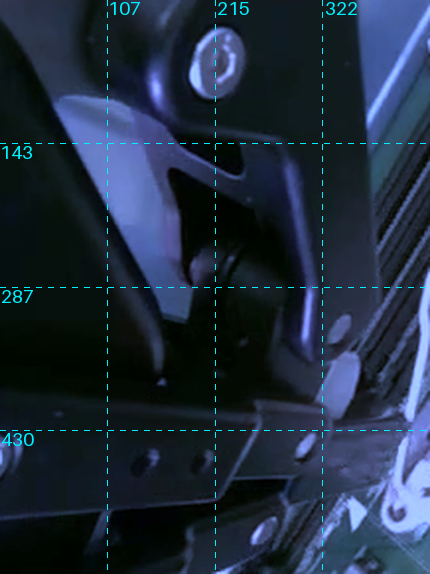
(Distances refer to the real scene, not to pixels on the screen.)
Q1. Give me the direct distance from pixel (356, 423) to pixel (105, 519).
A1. 0.057 m

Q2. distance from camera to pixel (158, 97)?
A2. 0.073 m

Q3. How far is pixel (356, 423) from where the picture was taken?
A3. 0.136 m

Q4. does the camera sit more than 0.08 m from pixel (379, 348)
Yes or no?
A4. Yes

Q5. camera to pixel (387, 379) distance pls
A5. 0.203 m

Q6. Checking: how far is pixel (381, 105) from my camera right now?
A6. 0.210 m

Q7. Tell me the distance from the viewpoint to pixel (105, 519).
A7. 0.093 m

